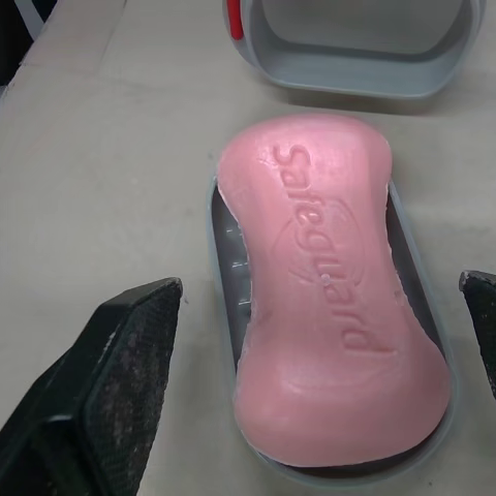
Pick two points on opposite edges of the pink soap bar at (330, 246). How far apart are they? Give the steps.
Actual span ≈ 8.4 cm
Endpoints: (321, 115), (347, 464)
Span in the image = √((347 − 321)² + (464 − 115)²) = 350 px
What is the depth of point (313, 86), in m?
0.137
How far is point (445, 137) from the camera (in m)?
0.137
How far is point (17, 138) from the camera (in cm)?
14.1
